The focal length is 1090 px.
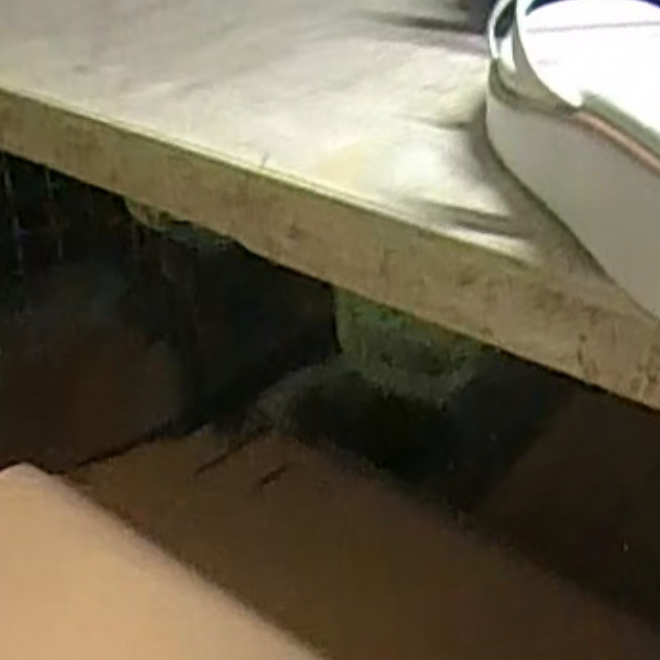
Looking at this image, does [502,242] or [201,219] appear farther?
[201,219]

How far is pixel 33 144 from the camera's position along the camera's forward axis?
2.080 ft

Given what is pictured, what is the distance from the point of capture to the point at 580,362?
0.417 m

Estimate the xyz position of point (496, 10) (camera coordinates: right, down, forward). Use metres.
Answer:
(0.079, -0.148, 0.536)

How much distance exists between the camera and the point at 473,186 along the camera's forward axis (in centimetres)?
47.6

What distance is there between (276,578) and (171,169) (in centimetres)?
30.7

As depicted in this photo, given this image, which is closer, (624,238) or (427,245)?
(624,238)

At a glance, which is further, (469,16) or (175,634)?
(469,16)

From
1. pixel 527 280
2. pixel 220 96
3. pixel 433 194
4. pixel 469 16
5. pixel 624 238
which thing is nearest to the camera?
pixel 624 238

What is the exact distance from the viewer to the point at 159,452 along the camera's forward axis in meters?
0.690

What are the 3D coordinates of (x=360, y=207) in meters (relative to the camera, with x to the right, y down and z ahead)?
(0.013, -0.051, 0.472)

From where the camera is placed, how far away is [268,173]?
1.658 feet

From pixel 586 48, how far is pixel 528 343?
0.168 metres

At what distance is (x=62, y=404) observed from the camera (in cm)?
156.6

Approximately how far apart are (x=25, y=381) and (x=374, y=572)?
938mm

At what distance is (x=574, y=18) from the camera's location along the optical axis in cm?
54.6

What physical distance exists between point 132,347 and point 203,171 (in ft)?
3.268

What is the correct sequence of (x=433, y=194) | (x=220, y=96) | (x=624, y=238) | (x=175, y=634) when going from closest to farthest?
(x=624, y=238) → (x=433, y=194) → (x=175, y=634) → (x=220, y=96)

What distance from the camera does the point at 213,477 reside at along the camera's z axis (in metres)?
0.687

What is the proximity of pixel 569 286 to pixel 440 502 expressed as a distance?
306 millimetres

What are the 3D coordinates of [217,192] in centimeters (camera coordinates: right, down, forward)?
(-5.2, -6.3, 52.7)

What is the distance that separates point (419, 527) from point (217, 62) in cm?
30.5

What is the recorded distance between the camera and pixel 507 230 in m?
0.432
